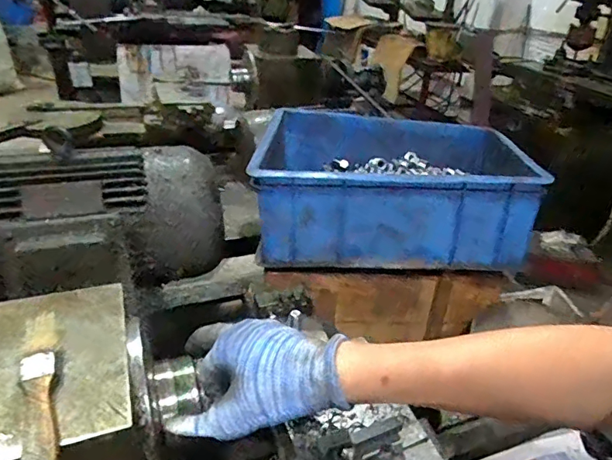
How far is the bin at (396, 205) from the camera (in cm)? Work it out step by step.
Endpoints: (246, 171), (552, 177)
Actual span ≈ 48.7 cm
Span in the image = √((552 - 246)² + (177 - 171)²) = 306 px
Focal length ≈ 490 px
Depth = focal length · actual span / span in the image = 490 · 48.7 / 306 = 78.0 cm
